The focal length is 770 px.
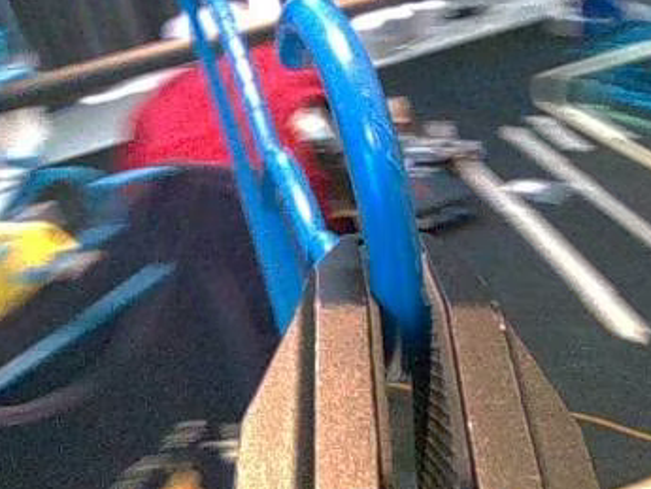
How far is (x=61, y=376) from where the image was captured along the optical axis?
1.491 feet

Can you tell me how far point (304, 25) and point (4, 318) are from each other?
0.380 m

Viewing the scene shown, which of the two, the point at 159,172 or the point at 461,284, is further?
the point at 159,172

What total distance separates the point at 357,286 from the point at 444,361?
0.014m

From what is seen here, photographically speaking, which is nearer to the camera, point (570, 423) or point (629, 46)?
point (570, 423)

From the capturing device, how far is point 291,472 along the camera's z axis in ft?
0.228

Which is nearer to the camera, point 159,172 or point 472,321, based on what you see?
point 472,321

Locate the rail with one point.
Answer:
(270, 31)

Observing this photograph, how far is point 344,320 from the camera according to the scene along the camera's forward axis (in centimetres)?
8.4

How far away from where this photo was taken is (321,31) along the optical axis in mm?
102

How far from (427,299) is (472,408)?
0.017m

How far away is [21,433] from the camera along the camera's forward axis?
0.444 m

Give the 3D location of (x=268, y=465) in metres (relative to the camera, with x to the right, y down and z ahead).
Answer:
(-0.005, 0.020, 0.071)

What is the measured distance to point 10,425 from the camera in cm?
44.0

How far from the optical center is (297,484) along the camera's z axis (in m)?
0.069

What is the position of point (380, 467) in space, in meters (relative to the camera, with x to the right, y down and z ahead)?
(0.005, 0.019, 0.070)

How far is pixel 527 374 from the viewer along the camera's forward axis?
0.081m
